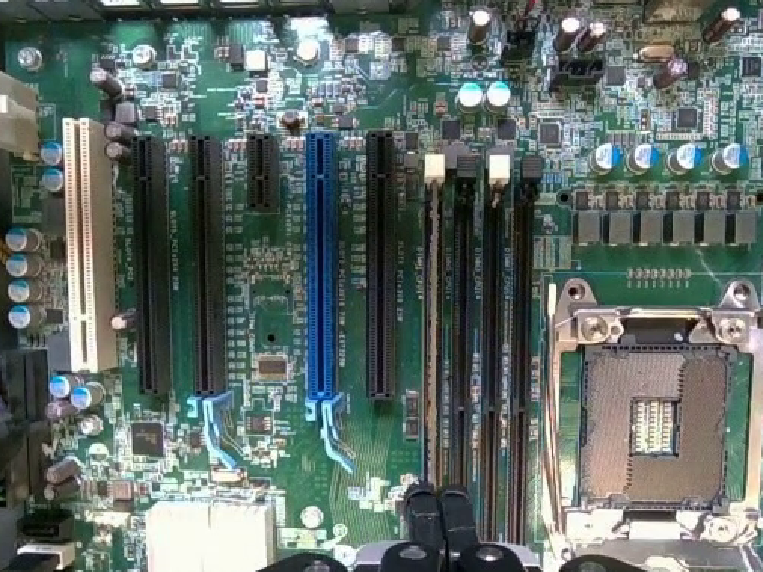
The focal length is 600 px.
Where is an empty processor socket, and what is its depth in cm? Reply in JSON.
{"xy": [655, 421], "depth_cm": 20.7}
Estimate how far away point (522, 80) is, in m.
0.20
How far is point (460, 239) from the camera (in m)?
0.20
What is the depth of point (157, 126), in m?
0.21
